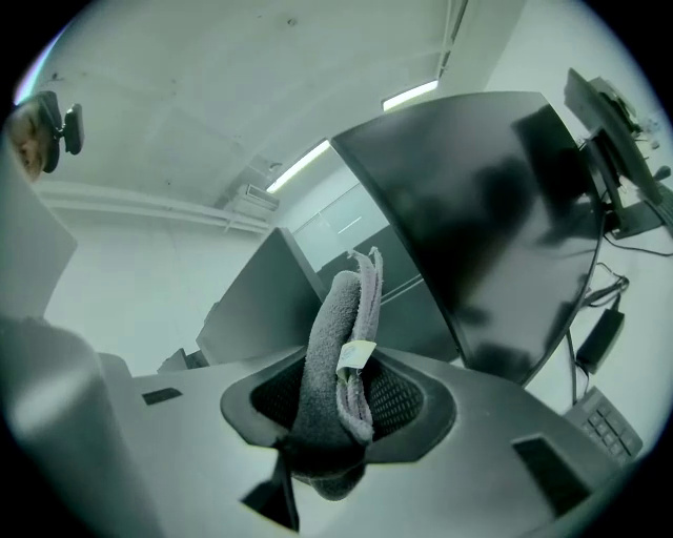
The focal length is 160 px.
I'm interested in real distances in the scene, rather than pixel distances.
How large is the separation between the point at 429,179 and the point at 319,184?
3106 mm

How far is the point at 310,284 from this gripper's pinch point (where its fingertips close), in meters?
0.052

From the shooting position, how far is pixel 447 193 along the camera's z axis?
10.6 centimetres

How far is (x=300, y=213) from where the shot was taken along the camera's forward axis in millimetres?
2937

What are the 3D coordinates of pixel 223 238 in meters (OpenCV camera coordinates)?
(-1.971, -0.525, 2.376)

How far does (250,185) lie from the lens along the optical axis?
223.7 cm

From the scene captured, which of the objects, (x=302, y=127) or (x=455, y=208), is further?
(x=302, y=127)

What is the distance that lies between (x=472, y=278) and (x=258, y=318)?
0.228m

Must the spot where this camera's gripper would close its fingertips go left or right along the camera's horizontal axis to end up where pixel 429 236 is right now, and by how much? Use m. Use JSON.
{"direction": "right", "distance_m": 0.078}

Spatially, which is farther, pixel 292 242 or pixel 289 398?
pixel 292 242

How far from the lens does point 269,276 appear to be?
157 mm

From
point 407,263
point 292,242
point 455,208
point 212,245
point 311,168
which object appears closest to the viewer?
point 455,208

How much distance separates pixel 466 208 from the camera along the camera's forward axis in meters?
0.105

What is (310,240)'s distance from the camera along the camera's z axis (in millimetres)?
2956

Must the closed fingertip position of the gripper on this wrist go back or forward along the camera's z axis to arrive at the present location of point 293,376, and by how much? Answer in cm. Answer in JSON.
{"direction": "back", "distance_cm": 2.6}

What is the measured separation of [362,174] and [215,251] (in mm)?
2736

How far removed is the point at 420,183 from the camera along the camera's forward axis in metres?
0.108

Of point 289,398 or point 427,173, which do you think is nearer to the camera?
point 289,398

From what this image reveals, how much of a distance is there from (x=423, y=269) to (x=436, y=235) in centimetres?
2.9

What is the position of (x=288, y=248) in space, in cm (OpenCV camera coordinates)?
(-4.5, -1.8, 14.0)

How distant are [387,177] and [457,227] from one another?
68 mm

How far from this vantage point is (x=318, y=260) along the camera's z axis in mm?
2971

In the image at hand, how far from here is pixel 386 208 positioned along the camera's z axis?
0.114 meters

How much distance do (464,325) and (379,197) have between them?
0.421 ft

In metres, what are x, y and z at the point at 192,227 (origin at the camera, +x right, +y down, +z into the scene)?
(-2.216, -0.627, 1.896)

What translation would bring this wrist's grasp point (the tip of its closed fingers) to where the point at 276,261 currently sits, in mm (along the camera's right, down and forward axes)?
(-53, -60, 42)

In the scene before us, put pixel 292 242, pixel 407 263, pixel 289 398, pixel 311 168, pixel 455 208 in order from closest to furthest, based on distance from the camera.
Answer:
pixel 289 398, pixel 455 208, pixel 292 242, pixel 407 263, pixel 311 168
